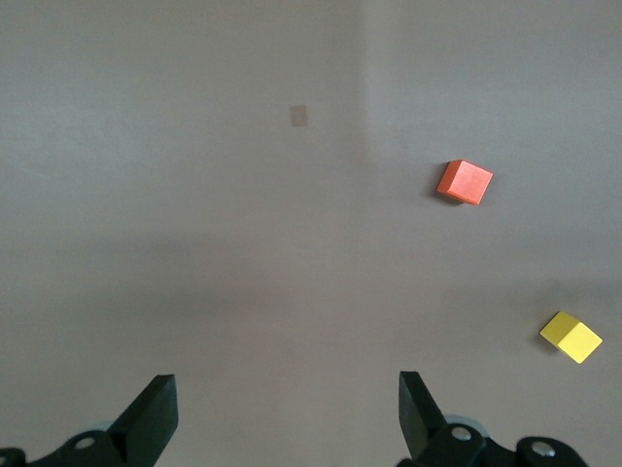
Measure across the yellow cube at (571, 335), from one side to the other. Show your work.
Actual size ≈ 5.0 cm
Edge pixels: (560, 349), (582, 323)
Apparent size = √((582 − 560)² + (349 − 323)²) = 34 px
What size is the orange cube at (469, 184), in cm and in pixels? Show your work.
Actual size ≈ 5.9 cm
Edge pixels: (445, 172), (484, 191)
Apparent size = √((484 − 445)² + (191 − 172)²) = 43 px
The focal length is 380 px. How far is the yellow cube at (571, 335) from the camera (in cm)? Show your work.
Depth = focal length × actual size / apparent size = 380 × 5.0 / 34 = 55.9 cm
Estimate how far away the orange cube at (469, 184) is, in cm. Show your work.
Depth = focal length × actual size / apparent size = 380 × 5.9 / 43 = 52.1 cm
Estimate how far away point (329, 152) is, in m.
0.557
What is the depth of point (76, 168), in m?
0.559
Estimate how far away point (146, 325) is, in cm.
59.8
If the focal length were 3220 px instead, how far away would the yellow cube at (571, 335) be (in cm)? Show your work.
Depth = focal length × actual size / apparent size = 3220 × 5.0 / 34 = 473.5 cm
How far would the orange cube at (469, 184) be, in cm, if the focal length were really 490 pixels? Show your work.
Depth = focal length × actual size / apparent size = 490 × 5.9 / 43 = 67.2 cm
